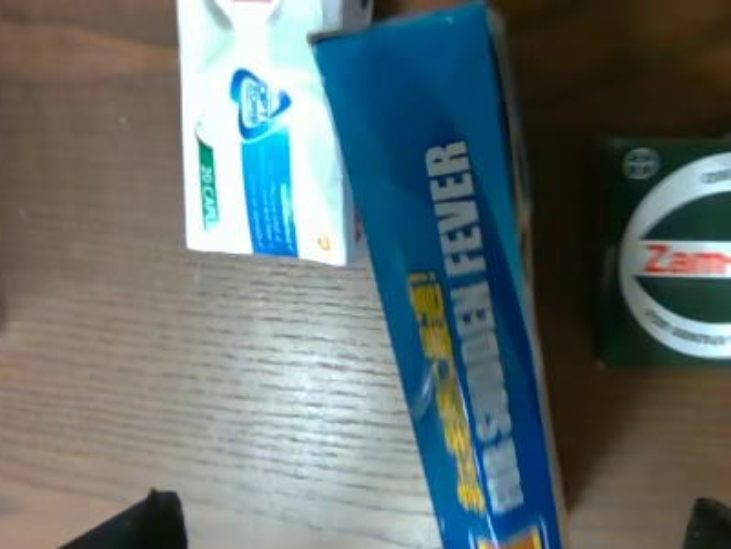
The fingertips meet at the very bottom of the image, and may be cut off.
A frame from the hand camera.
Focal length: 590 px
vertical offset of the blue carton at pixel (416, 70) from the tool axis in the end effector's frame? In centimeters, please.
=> Move 6.9 cm up.
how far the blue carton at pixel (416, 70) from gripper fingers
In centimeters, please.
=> It's 7.0 cm.
